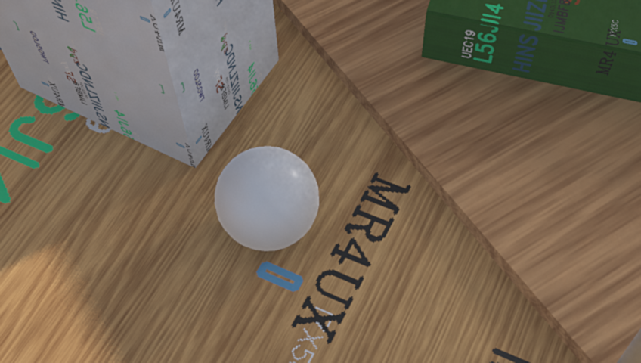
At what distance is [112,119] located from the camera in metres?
0.354

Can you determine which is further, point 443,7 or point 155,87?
point 443,7

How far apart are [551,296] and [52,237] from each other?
0.195m

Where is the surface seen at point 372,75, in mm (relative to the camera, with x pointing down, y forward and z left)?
(-47, 366, -23)

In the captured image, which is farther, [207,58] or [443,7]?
[443,7]

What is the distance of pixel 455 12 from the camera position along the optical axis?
0.347 meters

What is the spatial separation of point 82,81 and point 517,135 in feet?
0.595

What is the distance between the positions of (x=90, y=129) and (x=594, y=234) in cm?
21.5

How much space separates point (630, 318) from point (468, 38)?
132mm

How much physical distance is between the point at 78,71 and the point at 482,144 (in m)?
0.168

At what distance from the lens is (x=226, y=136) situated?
14.12 inches

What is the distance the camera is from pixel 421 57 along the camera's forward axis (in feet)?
1.216

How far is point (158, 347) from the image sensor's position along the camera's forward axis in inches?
11.99

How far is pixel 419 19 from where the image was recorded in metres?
0.384

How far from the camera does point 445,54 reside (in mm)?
365

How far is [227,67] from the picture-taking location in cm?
33.8

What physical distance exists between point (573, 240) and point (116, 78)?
187 mm

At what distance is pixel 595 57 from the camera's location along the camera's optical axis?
0.340 metres

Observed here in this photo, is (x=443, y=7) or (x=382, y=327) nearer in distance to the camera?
(x=382, y=327)

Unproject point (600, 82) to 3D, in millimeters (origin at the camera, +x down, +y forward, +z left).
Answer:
(-42, 350, -118)

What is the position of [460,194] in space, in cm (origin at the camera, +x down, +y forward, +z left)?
(0.5, 32.9, -5.6)
